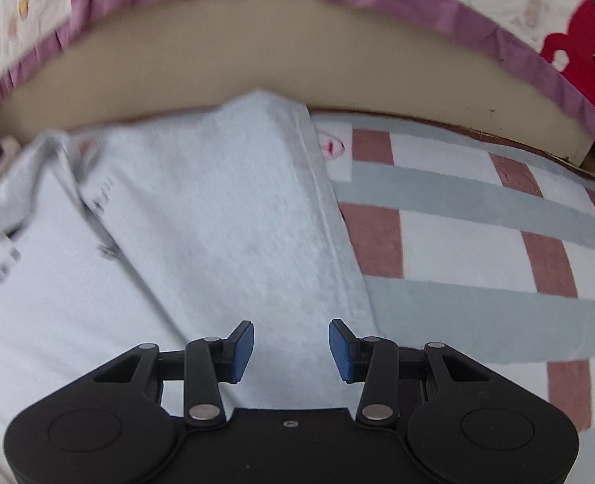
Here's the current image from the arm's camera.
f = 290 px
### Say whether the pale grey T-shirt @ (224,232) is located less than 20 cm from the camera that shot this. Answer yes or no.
no

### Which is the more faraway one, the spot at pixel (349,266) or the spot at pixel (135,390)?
spot at pixel (349,266)

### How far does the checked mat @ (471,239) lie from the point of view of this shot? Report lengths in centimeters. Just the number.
22.6

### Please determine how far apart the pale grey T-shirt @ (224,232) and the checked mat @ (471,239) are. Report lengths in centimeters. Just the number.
21.5

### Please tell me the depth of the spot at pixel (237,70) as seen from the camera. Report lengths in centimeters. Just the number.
31.9

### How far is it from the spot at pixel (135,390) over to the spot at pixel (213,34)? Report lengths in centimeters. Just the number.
36.7

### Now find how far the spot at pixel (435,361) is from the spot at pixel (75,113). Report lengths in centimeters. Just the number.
60.0

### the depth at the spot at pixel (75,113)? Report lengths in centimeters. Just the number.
37.7

